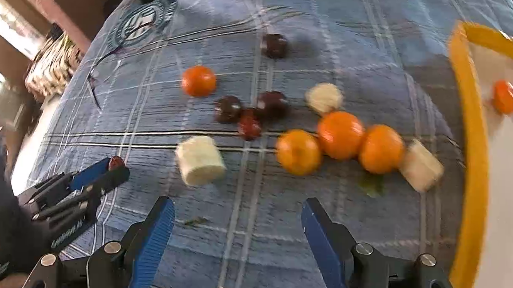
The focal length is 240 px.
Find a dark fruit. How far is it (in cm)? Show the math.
Position in the image: (228, 108)
Opposite edges: (215, 109), (242, 109)
Size in pixels = 242 - 215 = 27 px
True size ~ 2.5 cm
Depth = focal length * true size / size in pixels = 240 * 2.5 / 27 = 22.2 cm
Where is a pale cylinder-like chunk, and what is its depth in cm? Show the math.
Position in the image: (200, 162)
Opposite edges: (191, 137), (207, 182)
Size in pixels = sqrt((207 - 191)**2 + (182 - 137)**2) = 48 px
True size ~ 3.9 cm
Depth = focal length * true size / size in pixels = 240 * 3.9 / 48 = 19.5 cm
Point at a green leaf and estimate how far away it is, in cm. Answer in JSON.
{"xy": [372, 183], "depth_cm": 16.2}
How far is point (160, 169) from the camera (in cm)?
23.1
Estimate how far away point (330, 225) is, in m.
0.088
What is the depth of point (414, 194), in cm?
14.5
